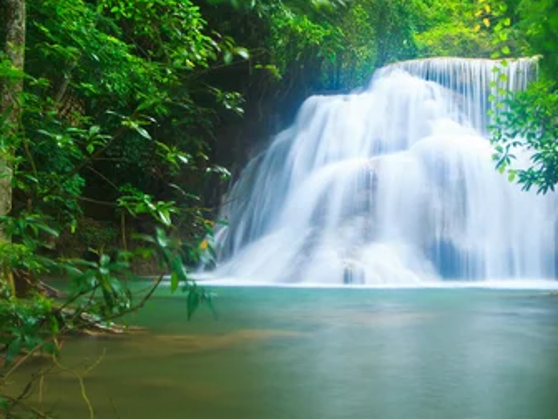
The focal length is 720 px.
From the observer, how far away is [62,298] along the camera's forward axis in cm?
767

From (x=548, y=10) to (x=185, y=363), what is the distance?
3732 millimetres

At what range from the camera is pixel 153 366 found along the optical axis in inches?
205

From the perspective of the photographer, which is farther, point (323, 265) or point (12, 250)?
point (323, 265)

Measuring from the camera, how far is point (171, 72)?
431cm

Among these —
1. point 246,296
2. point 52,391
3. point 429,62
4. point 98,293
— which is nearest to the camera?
point 52,391

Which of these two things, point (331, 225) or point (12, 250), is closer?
point (12, 250)

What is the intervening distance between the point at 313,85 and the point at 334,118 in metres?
2.89

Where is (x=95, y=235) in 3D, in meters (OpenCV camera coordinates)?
(-2.52, 0.36, 10.29)

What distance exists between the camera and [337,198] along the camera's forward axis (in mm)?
16104

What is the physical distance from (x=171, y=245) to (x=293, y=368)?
332cm

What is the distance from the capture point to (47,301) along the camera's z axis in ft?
7.66

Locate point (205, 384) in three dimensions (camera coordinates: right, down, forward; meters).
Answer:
(-0.45, 1.09, 4.58)

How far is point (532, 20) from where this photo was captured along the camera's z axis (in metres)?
3.79

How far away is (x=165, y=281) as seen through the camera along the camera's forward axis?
47.2 ft

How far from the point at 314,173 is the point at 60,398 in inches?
541

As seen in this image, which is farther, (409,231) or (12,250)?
(409,231)

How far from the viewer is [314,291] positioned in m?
11.9

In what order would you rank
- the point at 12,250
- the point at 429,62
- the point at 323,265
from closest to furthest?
the point at 12,250 → the point at 323,265 → the point at 429,62

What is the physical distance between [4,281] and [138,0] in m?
2.79

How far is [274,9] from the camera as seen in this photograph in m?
12.2

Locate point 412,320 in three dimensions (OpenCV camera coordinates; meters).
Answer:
(1.51, 1.25, 8.05)

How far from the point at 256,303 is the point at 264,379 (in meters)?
5.17
